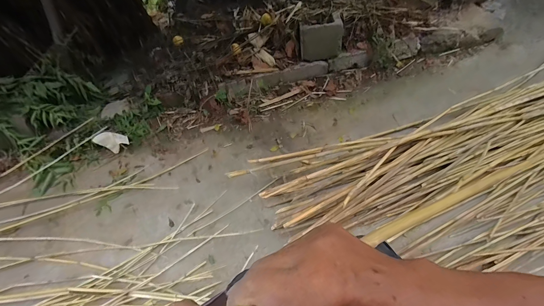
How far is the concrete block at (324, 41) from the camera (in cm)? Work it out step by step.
Endpoints: (299, 41), (342, 41)
Physical span ~ 22.5 cm
Span in pixels = 342 - 299 = 43 px
Focal length ~ 280 px
Depth = focal length * physical span / span in pixels = 280 * 22.5 / 43 = 146.5 cm
